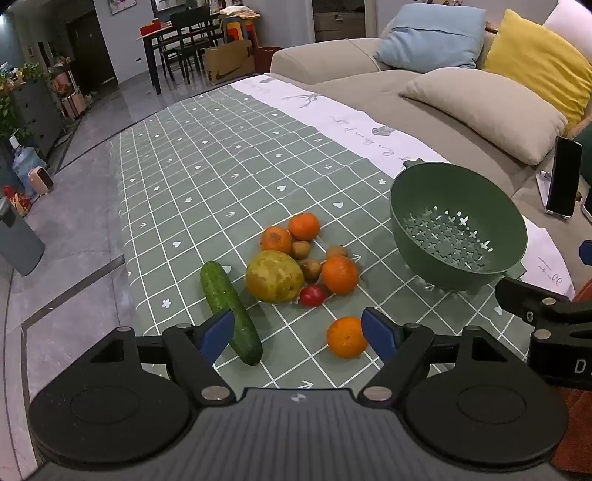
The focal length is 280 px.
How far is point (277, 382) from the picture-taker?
27.3 cm

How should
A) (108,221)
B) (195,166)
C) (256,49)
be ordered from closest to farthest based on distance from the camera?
(195,166)
(108,221)
(256,49)

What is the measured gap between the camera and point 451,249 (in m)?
0.357

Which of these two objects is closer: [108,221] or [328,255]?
[328,255]

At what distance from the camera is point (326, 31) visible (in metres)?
2.662

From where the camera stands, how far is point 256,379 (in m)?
0.276

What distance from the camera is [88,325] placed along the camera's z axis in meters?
0.773

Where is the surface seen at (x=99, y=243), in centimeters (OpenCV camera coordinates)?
(-91.3, -1.6, 103.7)

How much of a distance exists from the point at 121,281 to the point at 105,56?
16.274 ft

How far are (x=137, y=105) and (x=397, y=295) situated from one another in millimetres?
3189

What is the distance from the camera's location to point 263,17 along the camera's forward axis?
205.0cm

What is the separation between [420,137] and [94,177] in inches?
74.25

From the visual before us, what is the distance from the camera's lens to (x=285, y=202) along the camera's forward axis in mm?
444

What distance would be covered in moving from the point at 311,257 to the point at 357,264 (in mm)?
62

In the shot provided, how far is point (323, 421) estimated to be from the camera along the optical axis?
51 millimetres

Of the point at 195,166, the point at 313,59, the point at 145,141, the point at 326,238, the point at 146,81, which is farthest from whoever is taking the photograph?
the point at 146,81

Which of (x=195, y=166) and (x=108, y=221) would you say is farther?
(x=108, y=221)

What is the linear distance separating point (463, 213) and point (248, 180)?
378mm

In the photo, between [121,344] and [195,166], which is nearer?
[121,344]

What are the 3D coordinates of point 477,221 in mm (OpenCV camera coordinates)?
(279, -39, 361)

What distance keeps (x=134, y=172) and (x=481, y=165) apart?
0.805m

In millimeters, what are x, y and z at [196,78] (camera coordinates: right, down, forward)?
(-1146, -1899, 2551)

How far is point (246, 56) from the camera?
2.130 m
